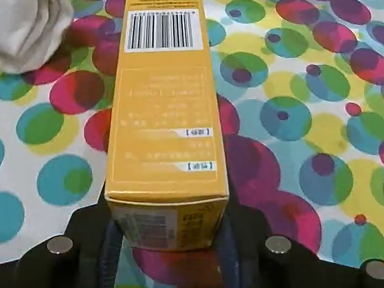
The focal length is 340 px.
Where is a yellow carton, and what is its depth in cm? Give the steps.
Location: (165, 105)
Edge pixels: (111, 120), (219, 120)
Apparent span = 219 - 111 = 108 px
Actual span ≈ 2.9 cm
Depth = focal length * actual span / apparent span = 340 * 2.9 / 108 = 9.1 cm
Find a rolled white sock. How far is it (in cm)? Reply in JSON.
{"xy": [19, 12], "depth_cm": 15.4}
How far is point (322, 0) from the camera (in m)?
0.204
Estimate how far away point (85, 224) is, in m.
0.084
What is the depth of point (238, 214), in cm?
8.7
